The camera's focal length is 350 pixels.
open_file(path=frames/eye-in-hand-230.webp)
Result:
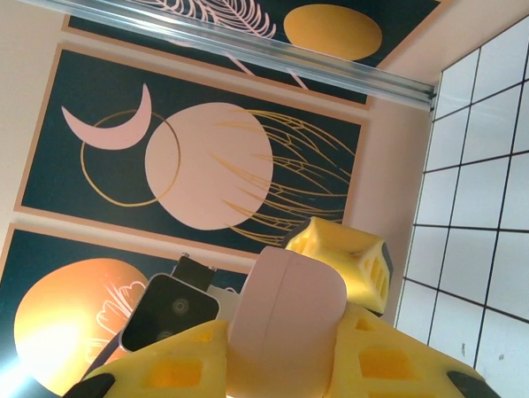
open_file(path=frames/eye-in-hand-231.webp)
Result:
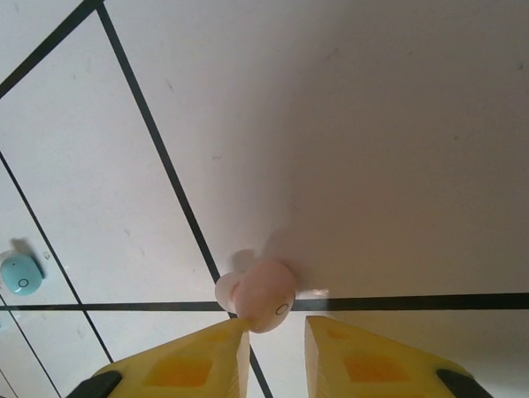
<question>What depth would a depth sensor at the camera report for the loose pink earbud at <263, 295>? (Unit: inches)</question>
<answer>3.7 inches.</answer>
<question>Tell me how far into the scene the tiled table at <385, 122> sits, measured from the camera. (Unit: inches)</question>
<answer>2.8 inches.</answer>
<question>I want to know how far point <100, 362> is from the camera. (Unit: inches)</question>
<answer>7.4 inches.</answer>
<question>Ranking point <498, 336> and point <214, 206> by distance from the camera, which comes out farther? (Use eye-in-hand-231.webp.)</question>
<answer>Point <214, 206>.</answer>
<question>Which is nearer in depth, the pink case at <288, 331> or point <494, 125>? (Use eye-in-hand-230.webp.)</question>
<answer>The pink case at <288, 331>.</answer>
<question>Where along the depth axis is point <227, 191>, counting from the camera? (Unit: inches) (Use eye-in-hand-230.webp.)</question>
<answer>27.5 inches.</answer>
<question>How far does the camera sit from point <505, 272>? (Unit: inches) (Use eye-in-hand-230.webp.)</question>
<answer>16.5 inches.</answer>
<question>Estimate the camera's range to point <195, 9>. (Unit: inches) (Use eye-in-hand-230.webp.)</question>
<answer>25.5 inches.</answer>
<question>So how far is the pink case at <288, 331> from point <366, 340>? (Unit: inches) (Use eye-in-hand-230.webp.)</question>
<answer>0.7 inches.</answer>
